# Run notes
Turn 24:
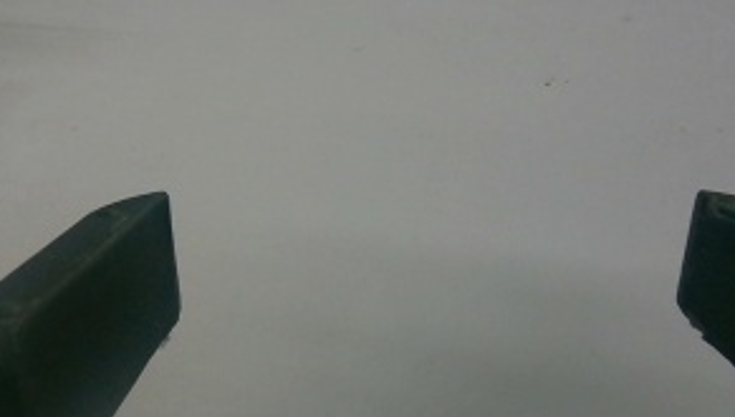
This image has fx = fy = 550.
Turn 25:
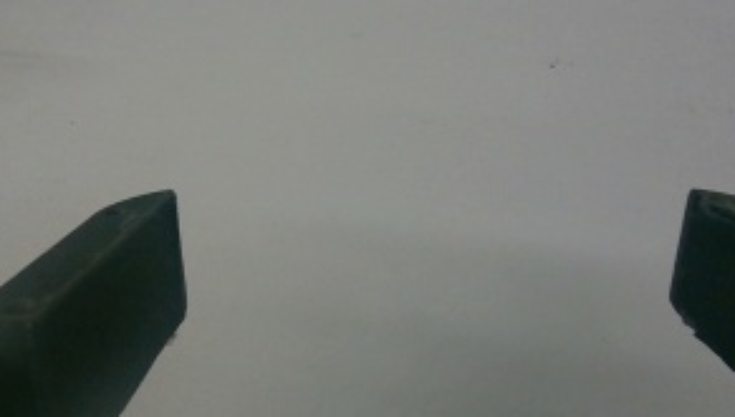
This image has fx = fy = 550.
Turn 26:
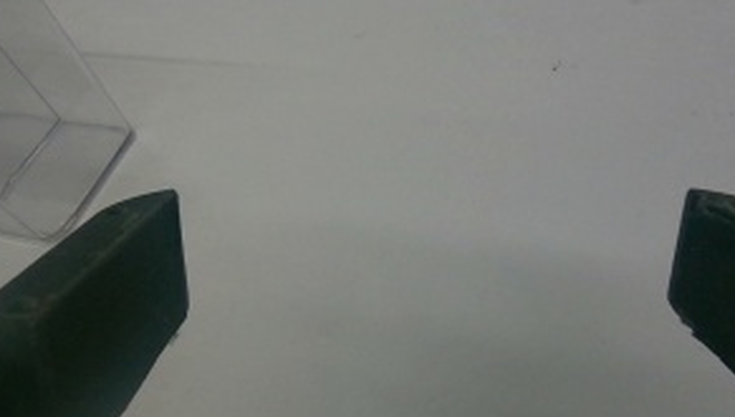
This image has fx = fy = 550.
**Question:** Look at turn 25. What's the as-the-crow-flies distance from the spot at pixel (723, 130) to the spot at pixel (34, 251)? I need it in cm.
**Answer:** 25.1 centimetres

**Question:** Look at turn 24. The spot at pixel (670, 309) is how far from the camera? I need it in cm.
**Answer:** 16.0 centimetres

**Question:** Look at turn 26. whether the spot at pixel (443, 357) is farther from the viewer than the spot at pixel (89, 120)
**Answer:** no

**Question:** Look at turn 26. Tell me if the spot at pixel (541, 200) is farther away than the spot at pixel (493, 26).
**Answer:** no

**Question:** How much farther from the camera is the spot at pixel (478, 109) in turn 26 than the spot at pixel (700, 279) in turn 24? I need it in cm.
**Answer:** 12.2 centimetres

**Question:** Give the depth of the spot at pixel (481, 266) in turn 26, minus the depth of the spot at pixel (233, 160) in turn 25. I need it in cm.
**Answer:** -4.4 centimetres

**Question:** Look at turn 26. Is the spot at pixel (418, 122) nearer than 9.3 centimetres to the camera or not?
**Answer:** no

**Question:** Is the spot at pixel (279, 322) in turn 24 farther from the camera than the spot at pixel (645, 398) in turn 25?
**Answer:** yes

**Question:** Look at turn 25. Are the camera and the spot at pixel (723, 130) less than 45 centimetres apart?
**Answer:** yes

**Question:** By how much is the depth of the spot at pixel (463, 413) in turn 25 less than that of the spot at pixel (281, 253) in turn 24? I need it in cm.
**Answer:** 4.5 centimetres

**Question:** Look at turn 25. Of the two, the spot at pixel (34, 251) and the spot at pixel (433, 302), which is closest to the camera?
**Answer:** the spot at pixel (433, 302)

